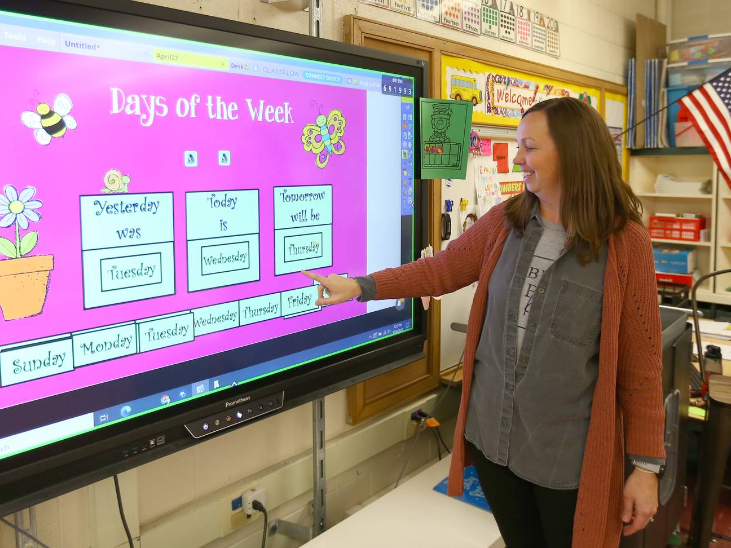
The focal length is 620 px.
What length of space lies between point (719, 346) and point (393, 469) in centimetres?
159

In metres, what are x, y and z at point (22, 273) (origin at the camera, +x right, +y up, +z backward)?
(-0.64, 0.00, -1.15)

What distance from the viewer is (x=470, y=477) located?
2.24 meters

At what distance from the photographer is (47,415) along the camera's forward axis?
1.21 meters

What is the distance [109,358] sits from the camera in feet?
4.27

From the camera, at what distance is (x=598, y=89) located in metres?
3.71

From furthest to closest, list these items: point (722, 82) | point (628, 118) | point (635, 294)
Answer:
point (628, 118) > point (722, 82) > point (635, 294)

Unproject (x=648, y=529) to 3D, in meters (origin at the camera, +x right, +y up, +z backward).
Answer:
(0.84, -0.76, -1.86)

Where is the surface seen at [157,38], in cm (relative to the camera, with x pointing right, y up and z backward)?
(-45, 50, -133)

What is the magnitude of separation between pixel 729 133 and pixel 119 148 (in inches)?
120

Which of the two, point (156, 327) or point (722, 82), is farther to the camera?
point (722, 82)

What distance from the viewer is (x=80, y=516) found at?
1495mm

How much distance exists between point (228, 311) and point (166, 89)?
0.53 metres

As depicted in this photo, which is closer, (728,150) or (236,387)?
(236,387)

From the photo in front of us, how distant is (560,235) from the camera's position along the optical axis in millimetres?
1453

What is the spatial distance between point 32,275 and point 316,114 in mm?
864

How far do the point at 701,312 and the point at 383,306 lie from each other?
8.96 feet

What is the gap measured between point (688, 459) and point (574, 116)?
2482 mm

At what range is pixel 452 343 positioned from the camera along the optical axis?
271cm

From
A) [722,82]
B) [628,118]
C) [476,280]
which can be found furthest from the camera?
[628,118]

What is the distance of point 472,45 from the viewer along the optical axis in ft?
8.81

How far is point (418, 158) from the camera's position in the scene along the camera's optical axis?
81.4 inches

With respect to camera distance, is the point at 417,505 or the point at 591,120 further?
the point at 417,505
